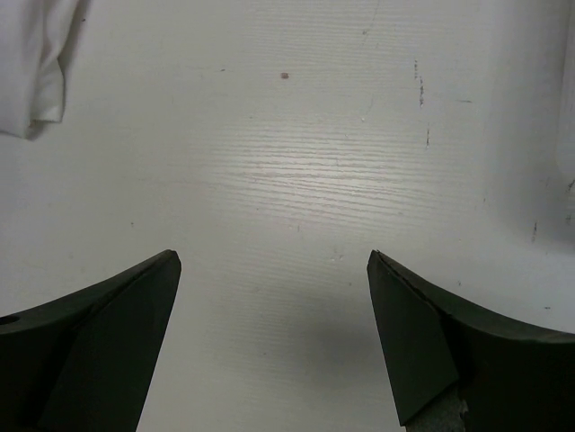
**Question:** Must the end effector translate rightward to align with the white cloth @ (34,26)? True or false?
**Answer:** false

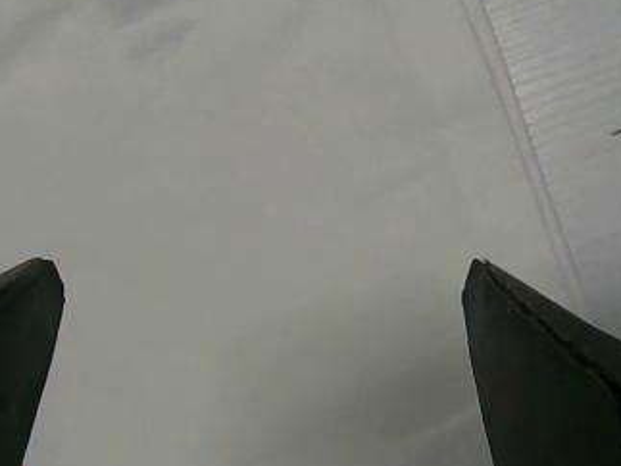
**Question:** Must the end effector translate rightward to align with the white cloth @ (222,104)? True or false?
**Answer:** false

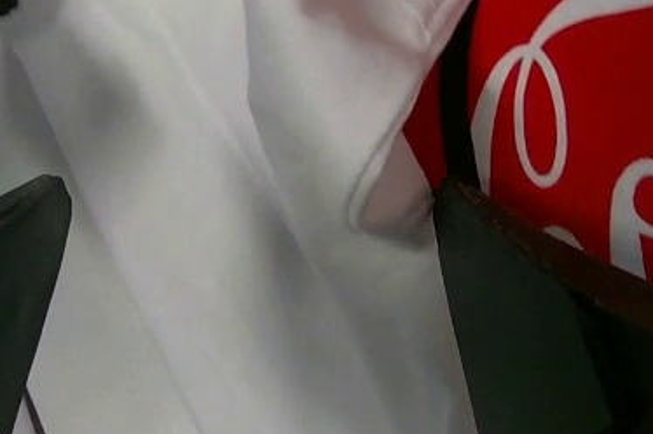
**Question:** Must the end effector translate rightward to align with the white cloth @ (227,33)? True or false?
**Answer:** false

